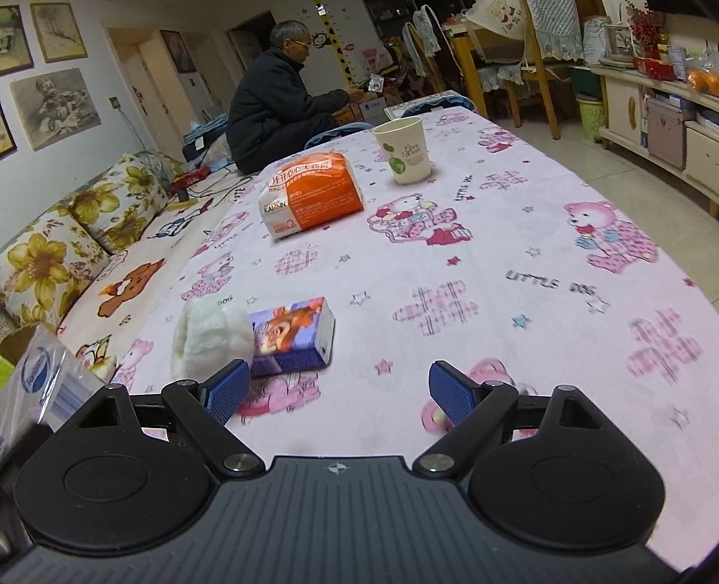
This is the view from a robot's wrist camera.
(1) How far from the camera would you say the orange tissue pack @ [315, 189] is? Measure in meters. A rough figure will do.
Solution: 0.33 meters
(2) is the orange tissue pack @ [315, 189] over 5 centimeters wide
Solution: yes
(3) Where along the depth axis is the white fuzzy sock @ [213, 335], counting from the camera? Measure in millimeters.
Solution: 165 millimeters
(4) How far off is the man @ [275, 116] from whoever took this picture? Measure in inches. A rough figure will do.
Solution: 44 inches
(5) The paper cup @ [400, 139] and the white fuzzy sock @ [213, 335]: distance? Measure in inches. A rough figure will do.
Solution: 11 inches
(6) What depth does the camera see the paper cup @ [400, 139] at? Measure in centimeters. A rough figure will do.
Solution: 32 centimeters
